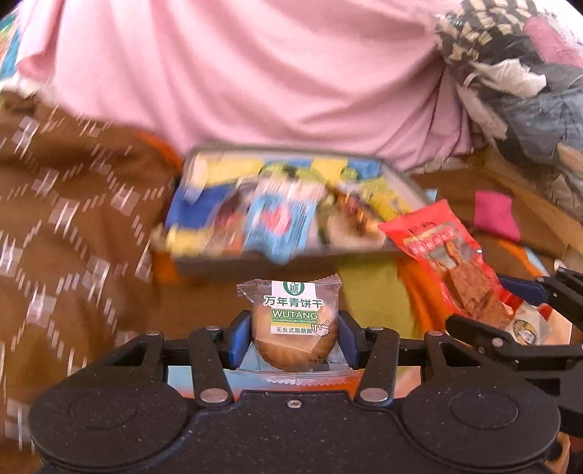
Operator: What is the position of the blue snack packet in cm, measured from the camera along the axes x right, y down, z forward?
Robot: (-1.6, -2.7, 25.8)
